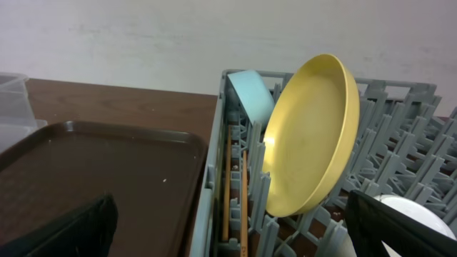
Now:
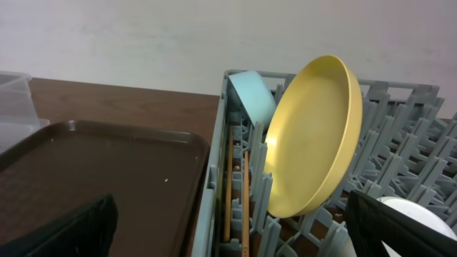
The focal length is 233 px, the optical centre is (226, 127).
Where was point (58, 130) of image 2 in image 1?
[56, 131]
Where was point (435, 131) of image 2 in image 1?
[432, 129]
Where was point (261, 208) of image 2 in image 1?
[260, 208]
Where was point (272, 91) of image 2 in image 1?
[270, 90]
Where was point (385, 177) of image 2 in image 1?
[382, 175]
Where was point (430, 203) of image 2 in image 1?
[427, 201]
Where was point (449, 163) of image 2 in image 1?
[446, 161]
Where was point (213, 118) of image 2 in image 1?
[211, 118]
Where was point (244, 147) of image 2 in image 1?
[242, 146]
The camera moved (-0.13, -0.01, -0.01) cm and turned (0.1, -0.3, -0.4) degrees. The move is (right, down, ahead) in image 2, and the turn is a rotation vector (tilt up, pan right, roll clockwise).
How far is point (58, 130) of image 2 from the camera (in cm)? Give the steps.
In image 1: (56, 131)
Lens distortion: small
Corrected for the turn = (56, 131) rotated by (-0.1, 0.3, 0.4) degrees = (58, 130)
Shift in x = 58 - 58 = 0 px, too small to triangulate
Depth ≈ 41.7 cm
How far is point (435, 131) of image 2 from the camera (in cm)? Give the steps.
In image 1: (432, 129)
Lens distortion: small
Corrected for the turn = (432, 129) rotated by (-0.1, 0.3, 0.4) degrees = (434, 131)
Shift in x = 434 - 435 = -1 px, too small to triangulate
Depth ≈ 47.2 cm
